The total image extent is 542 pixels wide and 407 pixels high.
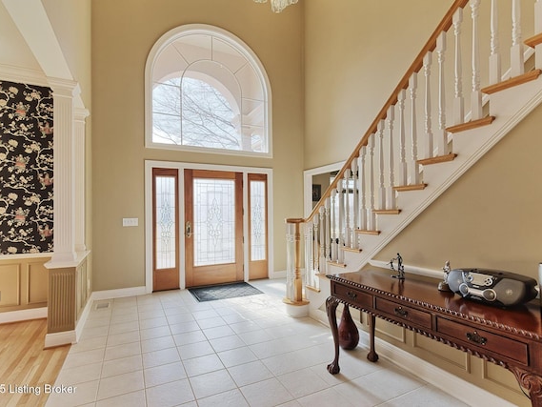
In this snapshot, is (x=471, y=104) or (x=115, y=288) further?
(x=115, y=288)

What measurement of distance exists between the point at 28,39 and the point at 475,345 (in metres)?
3.61

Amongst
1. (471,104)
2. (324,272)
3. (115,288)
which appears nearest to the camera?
(471,104)

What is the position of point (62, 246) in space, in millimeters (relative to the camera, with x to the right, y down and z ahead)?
(-2062, 423, 2917)

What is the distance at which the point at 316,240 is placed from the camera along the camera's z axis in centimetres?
338

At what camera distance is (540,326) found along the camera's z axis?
1286mm

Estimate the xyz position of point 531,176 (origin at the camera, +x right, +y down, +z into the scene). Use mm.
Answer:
(1493, -154, 1650)

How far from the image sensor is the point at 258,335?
10.0 feet

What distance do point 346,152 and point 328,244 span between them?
2.01 m

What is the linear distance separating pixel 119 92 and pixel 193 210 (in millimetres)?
2099

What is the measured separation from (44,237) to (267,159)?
353 cm

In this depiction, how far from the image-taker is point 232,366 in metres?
2.46

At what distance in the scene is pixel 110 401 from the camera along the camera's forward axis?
80.0 inches

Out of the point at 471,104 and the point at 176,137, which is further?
the point at 176,137

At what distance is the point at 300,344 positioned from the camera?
2.83 m

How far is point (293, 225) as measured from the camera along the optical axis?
3627 millimetres

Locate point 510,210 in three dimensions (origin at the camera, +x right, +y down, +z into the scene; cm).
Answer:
(145, 4, 174)

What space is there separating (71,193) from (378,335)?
328 cm

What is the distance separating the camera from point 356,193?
282 cm

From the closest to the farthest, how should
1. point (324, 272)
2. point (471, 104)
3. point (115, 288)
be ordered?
point (471, 104) → point (324, 272) → point (115, 288)

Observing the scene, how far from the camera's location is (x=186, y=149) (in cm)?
487

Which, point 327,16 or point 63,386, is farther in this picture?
point 327,16

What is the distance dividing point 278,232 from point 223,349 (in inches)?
118
